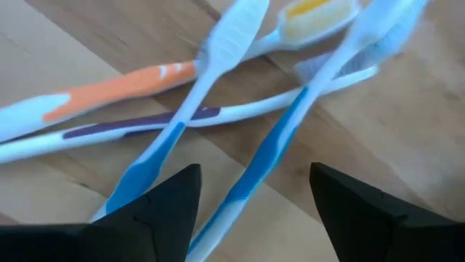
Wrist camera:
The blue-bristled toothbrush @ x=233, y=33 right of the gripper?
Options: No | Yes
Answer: No
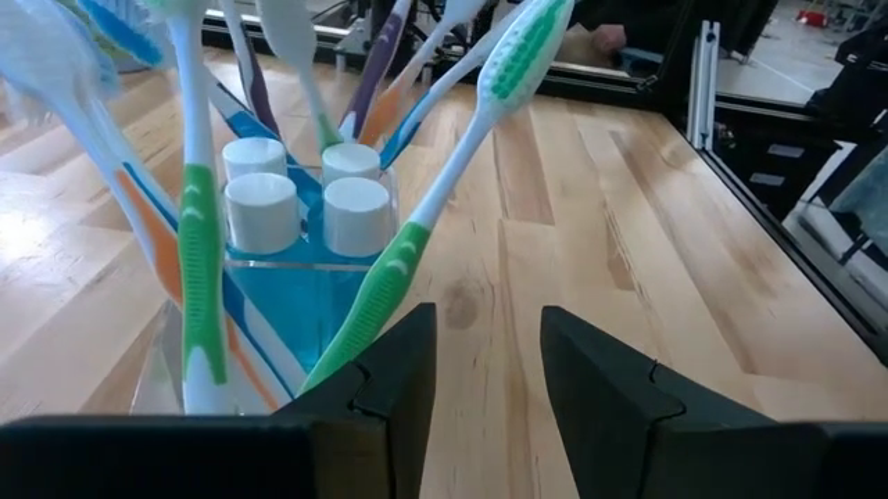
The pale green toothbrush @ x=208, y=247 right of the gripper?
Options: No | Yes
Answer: No
